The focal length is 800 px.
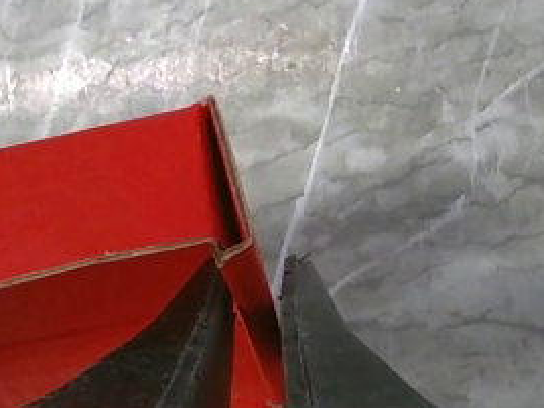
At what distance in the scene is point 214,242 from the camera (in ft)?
0.339

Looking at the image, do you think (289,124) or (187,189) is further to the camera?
(289,124)

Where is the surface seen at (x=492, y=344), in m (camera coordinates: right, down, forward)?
(0.054, 0.035, 0.197)

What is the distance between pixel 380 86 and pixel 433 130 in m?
0.017

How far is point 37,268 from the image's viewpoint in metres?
0.105

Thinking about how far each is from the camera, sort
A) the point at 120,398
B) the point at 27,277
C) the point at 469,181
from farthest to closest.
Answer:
the point at 469,181 → the point at 27,277 → the point at 120,398

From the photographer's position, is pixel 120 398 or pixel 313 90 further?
pixel 313 90

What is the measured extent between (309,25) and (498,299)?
83 millimetres

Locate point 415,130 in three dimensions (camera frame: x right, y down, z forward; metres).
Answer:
(0.036, -0.018, 0.198)

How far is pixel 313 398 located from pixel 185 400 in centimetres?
1.3

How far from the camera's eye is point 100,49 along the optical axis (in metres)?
0.218

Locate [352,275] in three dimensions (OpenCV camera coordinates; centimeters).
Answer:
(2.1, 1.8, 20.5)

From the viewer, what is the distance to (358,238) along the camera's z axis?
0.204m

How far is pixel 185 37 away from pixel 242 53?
16mm

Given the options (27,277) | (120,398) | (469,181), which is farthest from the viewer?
(469,181)

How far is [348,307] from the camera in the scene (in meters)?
0.206

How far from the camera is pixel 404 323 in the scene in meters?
0.202

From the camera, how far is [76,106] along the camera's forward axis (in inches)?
8.70

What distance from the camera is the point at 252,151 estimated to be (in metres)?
0.209

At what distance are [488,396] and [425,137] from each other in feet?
0.218

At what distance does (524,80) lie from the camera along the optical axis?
7.47 inches

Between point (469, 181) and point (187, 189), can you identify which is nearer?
point (187, 189)
